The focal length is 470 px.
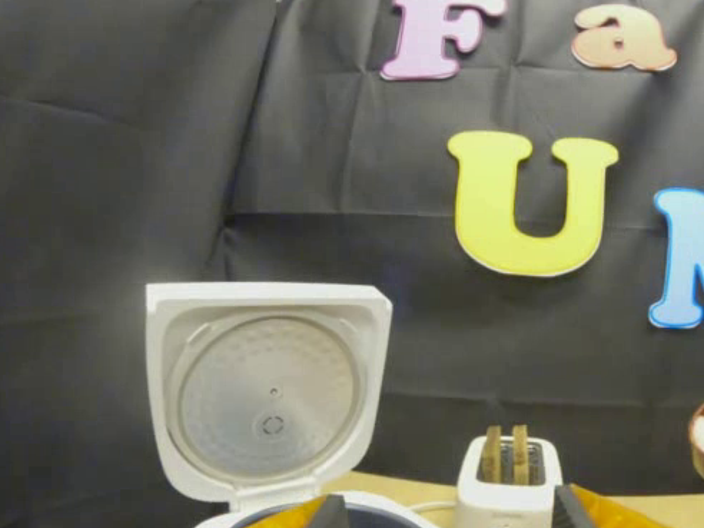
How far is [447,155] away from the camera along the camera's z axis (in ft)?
3.10

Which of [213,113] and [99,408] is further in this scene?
[213,113]

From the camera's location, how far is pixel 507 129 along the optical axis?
2.990 ft

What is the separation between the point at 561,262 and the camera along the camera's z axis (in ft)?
2.73

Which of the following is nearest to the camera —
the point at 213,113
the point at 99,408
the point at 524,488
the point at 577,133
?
the point at 524,488

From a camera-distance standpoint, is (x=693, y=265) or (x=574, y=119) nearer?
(x=693, y=265)

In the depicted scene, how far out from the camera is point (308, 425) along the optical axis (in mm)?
462

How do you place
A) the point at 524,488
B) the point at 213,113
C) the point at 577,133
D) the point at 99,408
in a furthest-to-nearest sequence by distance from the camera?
1. the point at 213,113
2. the point at 577,133
3. the point at 99,408
4. the point at 524,488

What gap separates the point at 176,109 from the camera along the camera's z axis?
89.9cm

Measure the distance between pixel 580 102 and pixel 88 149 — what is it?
1008 mm

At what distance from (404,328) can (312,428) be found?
47.6 centimetres

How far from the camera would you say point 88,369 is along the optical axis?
0.71 m

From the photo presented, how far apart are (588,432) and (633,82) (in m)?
0.89

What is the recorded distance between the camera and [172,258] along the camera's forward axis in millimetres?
913

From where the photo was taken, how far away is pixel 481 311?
0.87 meters

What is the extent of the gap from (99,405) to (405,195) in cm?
78.3

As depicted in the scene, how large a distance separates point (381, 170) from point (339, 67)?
35.4 cm

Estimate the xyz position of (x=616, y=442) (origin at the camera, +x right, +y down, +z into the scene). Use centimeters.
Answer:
(51.6, 40.7, 73.2)

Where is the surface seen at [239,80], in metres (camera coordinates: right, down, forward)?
(-0.306, -0.529, 1.063)

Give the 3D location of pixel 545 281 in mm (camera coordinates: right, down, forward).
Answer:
(379, 35, 835)

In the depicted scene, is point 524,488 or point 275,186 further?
point 275,186

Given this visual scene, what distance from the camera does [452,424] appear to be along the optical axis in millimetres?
854

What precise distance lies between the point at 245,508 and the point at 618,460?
2.428 feet
